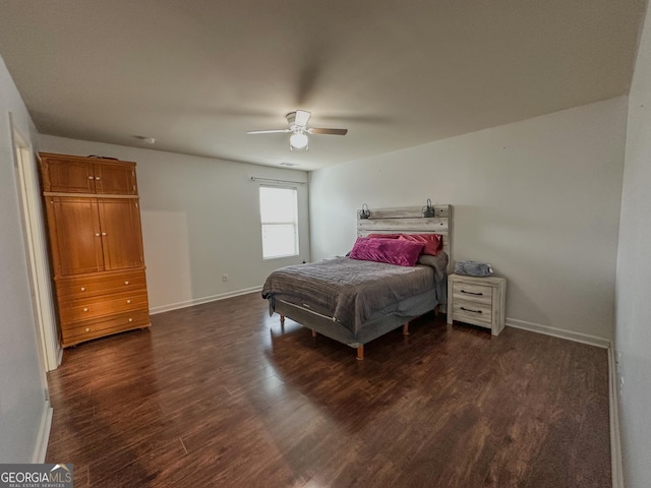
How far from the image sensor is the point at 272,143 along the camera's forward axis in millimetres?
3717

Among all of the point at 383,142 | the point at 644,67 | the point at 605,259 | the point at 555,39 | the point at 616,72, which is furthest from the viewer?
the point at 383,142

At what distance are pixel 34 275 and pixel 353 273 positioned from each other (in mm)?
3007

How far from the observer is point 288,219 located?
19.1ft

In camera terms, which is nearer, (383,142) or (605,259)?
(605,259)

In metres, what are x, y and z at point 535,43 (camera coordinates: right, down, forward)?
(1.34, -1.28, 1.69)

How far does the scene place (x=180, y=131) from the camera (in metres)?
3.18

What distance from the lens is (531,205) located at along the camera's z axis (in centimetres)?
304

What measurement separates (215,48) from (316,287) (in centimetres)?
211

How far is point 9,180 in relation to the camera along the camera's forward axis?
1.66 meters

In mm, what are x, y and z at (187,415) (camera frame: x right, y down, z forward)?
(-980, 1219, 1888)

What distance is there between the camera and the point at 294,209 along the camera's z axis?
231 inches

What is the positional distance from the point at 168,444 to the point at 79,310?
7.51ft

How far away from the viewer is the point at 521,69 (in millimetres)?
1992

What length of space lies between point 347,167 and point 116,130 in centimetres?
350

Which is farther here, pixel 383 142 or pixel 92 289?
pixel 383 142

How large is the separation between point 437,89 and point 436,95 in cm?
10

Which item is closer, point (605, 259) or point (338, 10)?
point (338, 10)

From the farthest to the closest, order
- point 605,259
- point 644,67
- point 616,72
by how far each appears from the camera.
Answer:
point 605,259 → point 616,72 → point 644,67

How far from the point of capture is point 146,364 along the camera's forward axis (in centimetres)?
258

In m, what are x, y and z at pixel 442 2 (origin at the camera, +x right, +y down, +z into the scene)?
(0.61, -1.24, 1.37)

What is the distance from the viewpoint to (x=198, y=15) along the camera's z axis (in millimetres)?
1407

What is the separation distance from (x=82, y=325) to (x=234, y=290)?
222 cm
